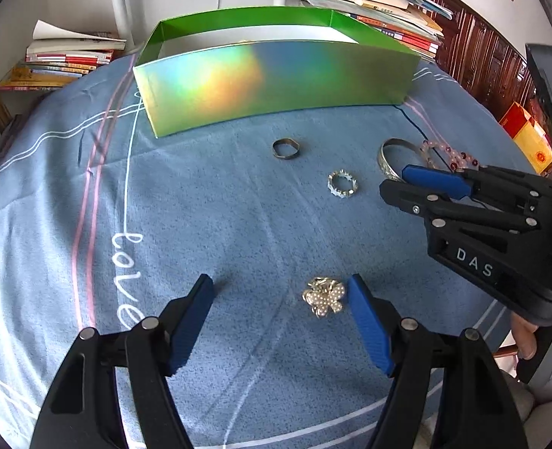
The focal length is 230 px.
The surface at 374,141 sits 19.0 cm from the camera.
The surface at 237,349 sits 10.7 cm from the camera.
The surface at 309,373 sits 10.4 cm from the camera.
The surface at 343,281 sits 12.9 cm from the camera.
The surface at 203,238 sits 13.9 cm from the camera.
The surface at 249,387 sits 9.9 cm from the camera.
